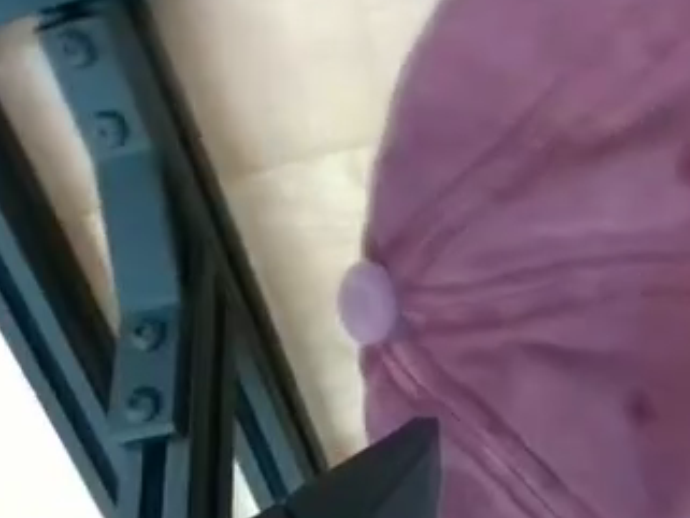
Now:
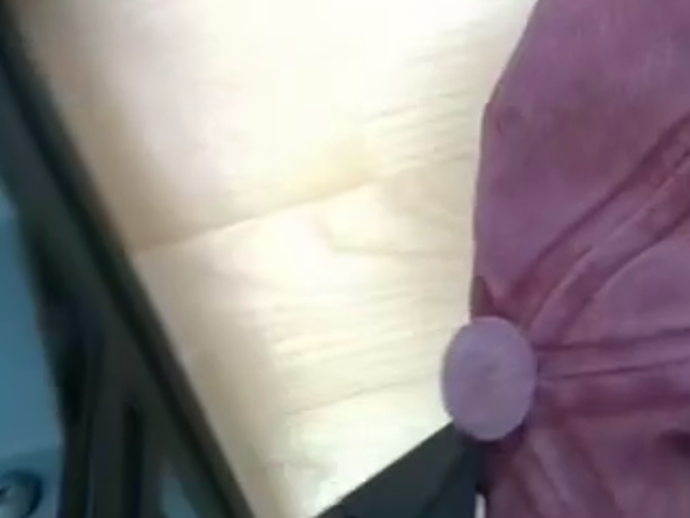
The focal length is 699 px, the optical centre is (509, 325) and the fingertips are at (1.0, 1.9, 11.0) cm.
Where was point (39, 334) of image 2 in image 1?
[166, 228]
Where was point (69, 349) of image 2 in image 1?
[183, 244]
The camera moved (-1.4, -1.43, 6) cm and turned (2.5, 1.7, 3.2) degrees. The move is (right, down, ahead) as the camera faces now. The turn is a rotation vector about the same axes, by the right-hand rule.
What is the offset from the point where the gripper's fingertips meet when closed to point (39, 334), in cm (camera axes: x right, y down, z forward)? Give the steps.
Same point in image 1: (166, 228)
Lens distortion: small
With the camera's turn undone = (166, 228) rotated by (-2.5, -1.7, -3.2) degrees = (137, 278)
Parallax in x = 137 − 39 = 98 px
Pixels from centre = 137 − 509 = -372 px
Depth = (focal length × move right − pixels from centre × move ahead) / parallax = (699 × (-1.4) − (-372) × 6) / 98 = (-978.6 − (-2232)) / 98 = 1253.4 / 98 = 12.8 cm
Right of the camera = (x − centre x) × depth / focal length = (39 − 509) × 12.8 / 699 = -8.6 cm
Down from the camera = (y − centre y) × depth / focal length = (334 − 325) × 12.8 / 699 = 0.2 cm
From the fingertips = (right, down, depth) − fingertips = (-8.6, 0.2, 12.8) − (1.0, 1.9, 11.0) = (-9.6, -1.7, 1.8) cm
Between the fingers? no
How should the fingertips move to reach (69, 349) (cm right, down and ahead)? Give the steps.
Same point in image 1: (183, 244)
Lens distortion: small
With the camera's turn undone = (183, 244) rotated by (-2.5, -1.7, -3.2) degrees = (155, 293)
Parallax in x = 155 − 69 = 86 px
Pixels from centre = 155 − 509 = -354 px
Depth = (focal length × move right − pixels from centre × move ahead) / parallax = (699 × (-1.4) − (-354) × 6) / 86 = (-978.6 − (-2124)) / 86 = 1145.4 / 86 = 13.3 cm
Right of the camera = (x − centre x) × depth / focal length = (69 − 509) × 13.3 / 699 = -8.4 cm
Down from the camera = (y − centre y) × depth / focal length = (349 − 325) × 13.3 / 699 = 0.5 cm
From the fingertips = (right, down, depth) − fingertips = (-8.4, 0.5, 13.3) − (1.0, 1.9, 11.0) = (-9.4, -1.4, 2.3) cm
Between the fingers? no
